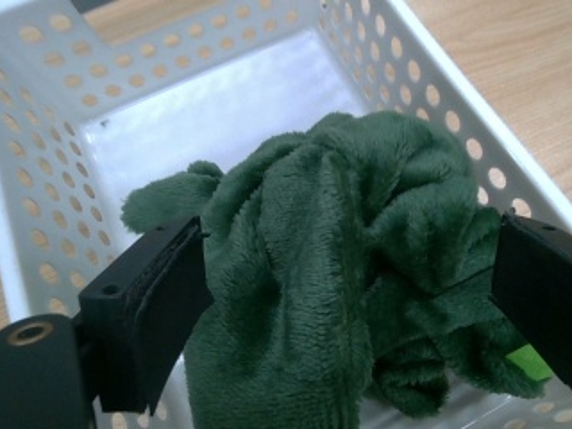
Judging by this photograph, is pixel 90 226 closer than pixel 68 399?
No

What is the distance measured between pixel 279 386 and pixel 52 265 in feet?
0.33

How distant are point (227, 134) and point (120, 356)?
6.79 inches

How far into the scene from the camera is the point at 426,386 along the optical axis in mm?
151

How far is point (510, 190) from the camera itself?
134 millimetres

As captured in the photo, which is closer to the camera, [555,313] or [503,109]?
[555,313]

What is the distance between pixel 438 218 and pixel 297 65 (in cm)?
16.0

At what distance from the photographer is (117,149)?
227mm

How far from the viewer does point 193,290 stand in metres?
0.09

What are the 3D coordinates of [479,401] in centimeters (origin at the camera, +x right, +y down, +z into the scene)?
(8.6, 8.2, 16.5)

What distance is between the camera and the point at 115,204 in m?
0.21

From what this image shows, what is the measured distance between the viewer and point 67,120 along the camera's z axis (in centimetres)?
22.0

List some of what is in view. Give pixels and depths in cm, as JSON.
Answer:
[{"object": "white perforated basket", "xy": [18, 142], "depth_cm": 16.5}, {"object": "small bright green tag", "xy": [528, 363], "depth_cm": 12.3}, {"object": "dark green plush cloth", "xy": [333, 206], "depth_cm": 10.6}]

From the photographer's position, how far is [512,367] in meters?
0.13

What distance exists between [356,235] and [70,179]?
151 mm

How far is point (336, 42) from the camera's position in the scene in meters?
0.22

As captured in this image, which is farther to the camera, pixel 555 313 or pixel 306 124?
pixel 306 124

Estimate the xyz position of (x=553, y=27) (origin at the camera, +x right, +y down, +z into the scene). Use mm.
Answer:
(169, -118, 233)
